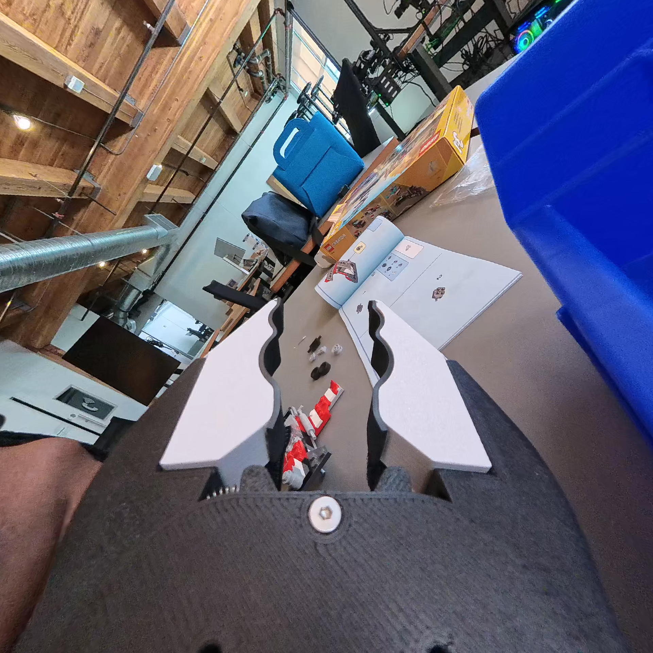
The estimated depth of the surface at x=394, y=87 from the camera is 2.1 m.
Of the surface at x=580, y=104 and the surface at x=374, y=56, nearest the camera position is the surface at x=580, y=104.
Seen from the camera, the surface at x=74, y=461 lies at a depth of 0.1 m.
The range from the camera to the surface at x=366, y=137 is 1.3 m.
